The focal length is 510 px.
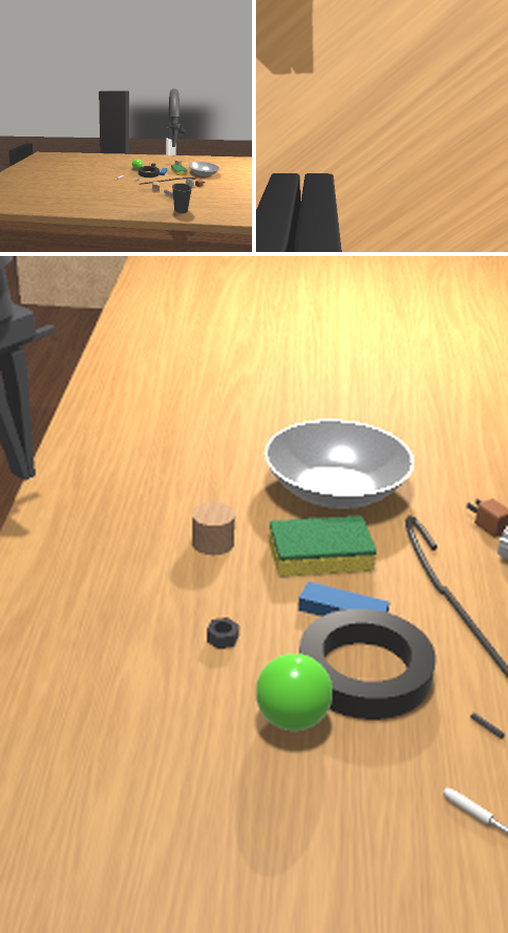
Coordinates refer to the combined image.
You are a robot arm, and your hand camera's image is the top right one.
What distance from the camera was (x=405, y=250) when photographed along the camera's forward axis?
21.6cm

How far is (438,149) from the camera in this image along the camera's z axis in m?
0.19

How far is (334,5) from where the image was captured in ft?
0.52

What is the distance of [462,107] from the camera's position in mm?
184

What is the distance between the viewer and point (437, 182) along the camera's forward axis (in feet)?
0.66

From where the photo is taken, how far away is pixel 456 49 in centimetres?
17.2

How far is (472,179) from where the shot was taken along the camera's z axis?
0.20 metres
